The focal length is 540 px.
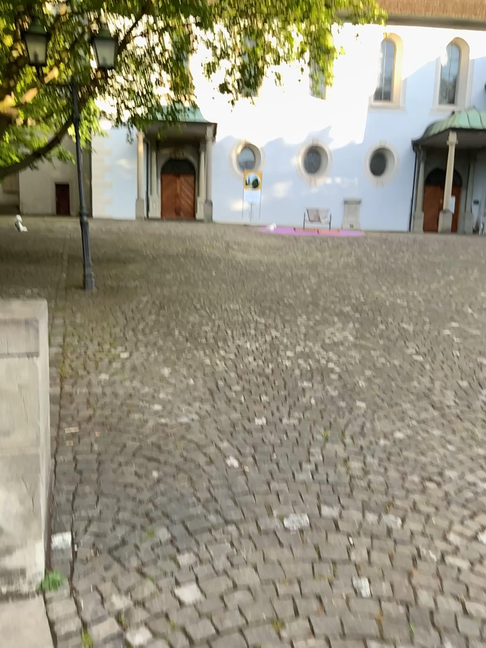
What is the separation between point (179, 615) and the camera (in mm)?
1699

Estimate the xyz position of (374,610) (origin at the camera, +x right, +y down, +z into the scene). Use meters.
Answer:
(0.43, 0.94, 1.74)

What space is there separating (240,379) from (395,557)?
2.21 meters

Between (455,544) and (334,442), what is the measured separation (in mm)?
990

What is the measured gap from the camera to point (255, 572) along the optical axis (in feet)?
6.27

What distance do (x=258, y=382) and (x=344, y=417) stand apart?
85 centimetres

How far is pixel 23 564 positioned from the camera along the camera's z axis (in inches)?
69.0

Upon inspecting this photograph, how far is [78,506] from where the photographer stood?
229cm

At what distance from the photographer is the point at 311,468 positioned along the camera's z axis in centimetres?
272

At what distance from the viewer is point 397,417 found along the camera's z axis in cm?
342

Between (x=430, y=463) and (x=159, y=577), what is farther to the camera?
(x=430, y=463)

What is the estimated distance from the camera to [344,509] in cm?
234

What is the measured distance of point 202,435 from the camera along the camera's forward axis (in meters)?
3.08

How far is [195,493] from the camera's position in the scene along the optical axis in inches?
96.0

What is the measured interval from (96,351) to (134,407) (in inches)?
53.1

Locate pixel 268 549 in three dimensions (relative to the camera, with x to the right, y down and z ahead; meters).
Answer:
(0.10, 0.88, 2.04)

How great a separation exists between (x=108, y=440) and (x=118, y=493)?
604mm

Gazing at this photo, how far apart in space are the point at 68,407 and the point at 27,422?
174 cm

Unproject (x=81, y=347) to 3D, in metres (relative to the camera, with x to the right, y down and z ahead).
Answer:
(-1.42, 0.26, 4.75)
